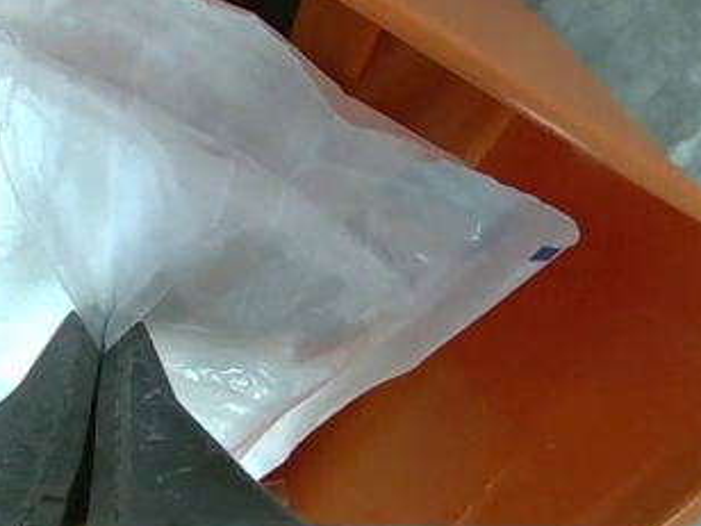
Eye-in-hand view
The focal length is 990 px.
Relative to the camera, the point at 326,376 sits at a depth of 16 centimetres.
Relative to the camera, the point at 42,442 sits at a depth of 9 centimetres.
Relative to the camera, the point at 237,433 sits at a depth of 16 centimetres.
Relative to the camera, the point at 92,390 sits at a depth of 11 centimetres.
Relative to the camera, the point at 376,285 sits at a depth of 15 centimetres.
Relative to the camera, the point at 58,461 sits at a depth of 9 centimetres.
